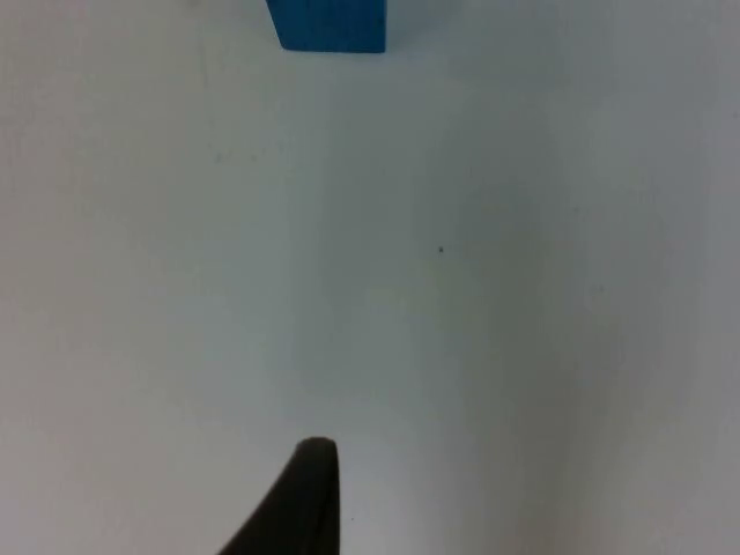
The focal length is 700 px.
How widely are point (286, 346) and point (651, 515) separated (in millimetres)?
176

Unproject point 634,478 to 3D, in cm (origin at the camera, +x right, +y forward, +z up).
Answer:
(11.6, 31.0, -7.9)

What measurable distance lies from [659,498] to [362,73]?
23.5 centimetres

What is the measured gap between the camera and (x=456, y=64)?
1.105 ft

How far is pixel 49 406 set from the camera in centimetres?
32.4

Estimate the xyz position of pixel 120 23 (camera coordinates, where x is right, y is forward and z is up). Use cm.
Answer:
(-12.1, 34.6, 13.4)

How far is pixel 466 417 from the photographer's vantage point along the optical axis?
31.6 cm

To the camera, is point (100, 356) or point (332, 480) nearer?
point (332, 480)

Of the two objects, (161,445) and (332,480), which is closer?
(332,480)

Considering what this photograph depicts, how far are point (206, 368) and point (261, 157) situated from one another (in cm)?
10.2

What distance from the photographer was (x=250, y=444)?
0.32 metres

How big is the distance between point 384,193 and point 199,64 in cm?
11.0

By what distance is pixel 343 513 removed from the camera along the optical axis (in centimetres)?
31.3

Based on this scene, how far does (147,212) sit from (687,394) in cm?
25.9

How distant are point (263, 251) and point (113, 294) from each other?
0.07 metres

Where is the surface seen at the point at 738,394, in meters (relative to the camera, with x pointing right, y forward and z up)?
(0.162, 0.313, -0.043)

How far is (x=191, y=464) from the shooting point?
31.8 cm

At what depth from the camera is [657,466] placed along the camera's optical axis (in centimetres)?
31.0

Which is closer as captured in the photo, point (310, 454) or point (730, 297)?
point (310, 454)

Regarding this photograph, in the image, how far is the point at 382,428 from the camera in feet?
1.04

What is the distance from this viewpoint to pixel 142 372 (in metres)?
0.32
